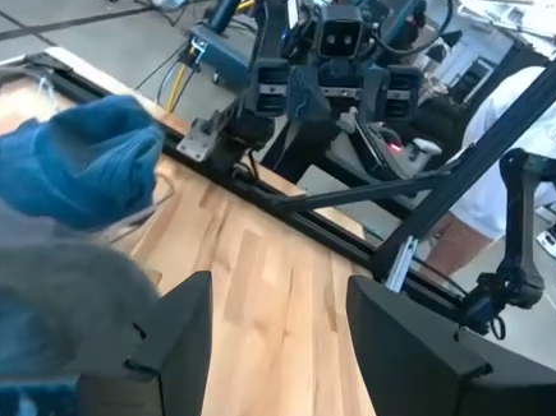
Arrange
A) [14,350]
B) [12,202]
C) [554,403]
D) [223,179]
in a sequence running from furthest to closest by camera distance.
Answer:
[223,179]
[12,202]
[14,350]
[554,403]

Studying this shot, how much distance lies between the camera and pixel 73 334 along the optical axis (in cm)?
25.1

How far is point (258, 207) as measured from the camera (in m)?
0.834

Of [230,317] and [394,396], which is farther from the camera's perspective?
[230,317]

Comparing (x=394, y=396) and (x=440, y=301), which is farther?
(x=440, y=301)

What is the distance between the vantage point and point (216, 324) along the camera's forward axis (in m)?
0.525

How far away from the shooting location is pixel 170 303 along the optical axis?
8.3cm

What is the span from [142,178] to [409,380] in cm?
37.4

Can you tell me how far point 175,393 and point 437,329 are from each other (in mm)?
48

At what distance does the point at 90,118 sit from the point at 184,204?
0.826 ft

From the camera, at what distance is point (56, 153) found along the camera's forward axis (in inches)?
16.51

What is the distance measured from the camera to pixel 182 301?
0.083 m

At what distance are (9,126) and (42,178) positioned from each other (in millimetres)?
266

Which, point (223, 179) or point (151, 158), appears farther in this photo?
point (223, 179)

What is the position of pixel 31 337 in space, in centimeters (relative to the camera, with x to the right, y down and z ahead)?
(-14.5, 7.6, 22.9)

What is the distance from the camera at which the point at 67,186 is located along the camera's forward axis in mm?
406

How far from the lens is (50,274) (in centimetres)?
27.4

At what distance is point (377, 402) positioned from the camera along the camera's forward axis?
8.9 centimetres

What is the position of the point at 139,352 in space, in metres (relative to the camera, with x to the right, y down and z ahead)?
(-0.021, 0.022, 0.061)

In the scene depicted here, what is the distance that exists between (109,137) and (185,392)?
1.502ft

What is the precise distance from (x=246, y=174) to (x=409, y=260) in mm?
354

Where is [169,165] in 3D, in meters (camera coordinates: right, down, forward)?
(-0.206, -0.081, 0.771)

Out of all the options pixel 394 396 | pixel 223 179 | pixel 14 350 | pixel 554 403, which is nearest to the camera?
pixel 554 403
